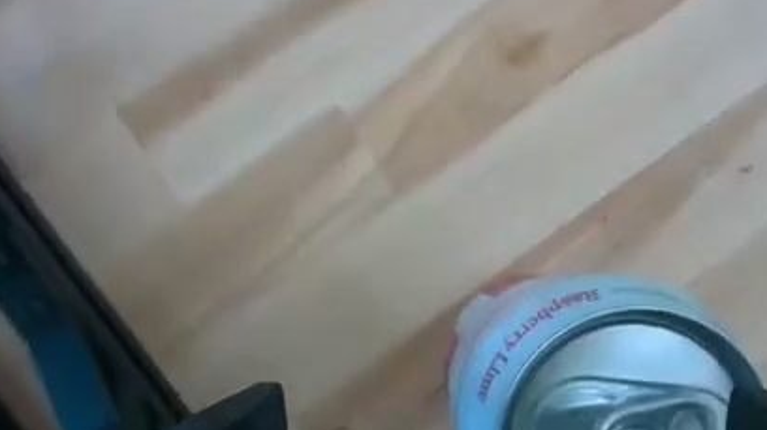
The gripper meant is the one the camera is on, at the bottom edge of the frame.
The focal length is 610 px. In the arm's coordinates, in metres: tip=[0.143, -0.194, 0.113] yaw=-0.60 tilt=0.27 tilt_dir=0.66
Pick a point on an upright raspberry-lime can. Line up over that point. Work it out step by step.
Upright raspberry-lime can: pixel (610, 421)
Going straight down, the gripper lands at: (497, 392)
Gap right in the image ≈ 0.023 m
Gap up in the image ≈ -0.006 m
Image right, in the arm's axes = (cos(yaw), sin(yaw)) = (cos(-0.60), sin(-0.60)) = (0.825, -0.565)
Image up, in the arm's axes = (-sin(yaw), cos(yaw)) = (0.565, 0.825)
Move = gap right × image right + gap up × image up = 0.023 × (0.825, -0.565) + (-0.006) × (0.565, 0.825) = (0.016, -0.018) m
New position = tip + move = (0.143, -0.194) + (0.016, -0.018) = (0.159, -0.212) m
Distance to move = √(0.016² + (-0.018)²) = 0.024 m
Lined up to begin with (within 0.02 m)? 0.024 ≥ 0.02, so no
